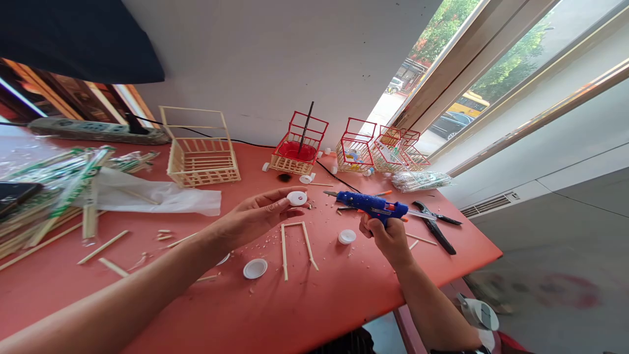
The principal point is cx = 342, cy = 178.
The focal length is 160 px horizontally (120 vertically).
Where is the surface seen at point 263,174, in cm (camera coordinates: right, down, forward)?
(-20.3, -1.4, 40.5)

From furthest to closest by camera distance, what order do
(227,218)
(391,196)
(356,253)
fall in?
(391,196), (356,253), (227,218)

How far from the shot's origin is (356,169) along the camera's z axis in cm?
49.5

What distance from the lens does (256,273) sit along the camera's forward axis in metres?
0.242

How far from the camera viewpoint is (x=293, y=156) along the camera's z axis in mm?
427

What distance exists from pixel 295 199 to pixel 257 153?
0.299m

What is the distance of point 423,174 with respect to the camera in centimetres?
55.6

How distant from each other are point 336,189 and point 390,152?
29.9 cm

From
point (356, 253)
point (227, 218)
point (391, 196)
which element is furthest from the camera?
point (391, 196)

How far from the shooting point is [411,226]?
1.416ft

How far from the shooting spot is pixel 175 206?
26.7cm

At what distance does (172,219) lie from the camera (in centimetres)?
31.9

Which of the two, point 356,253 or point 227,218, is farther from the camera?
point 356,253

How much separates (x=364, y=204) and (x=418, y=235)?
0.963ft

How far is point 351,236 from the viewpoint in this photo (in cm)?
32.8

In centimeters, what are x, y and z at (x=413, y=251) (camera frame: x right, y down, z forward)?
(17.2, 23.1, 37.6)

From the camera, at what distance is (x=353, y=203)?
227 mm

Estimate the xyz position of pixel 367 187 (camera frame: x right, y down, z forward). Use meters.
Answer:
(0.082, 0.038, 0.503)

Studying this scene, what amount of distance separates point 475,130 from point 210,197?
133.8cm

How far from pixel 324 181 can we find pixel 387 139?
1.489 ft

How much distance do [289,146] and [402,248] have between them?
402 millimetres
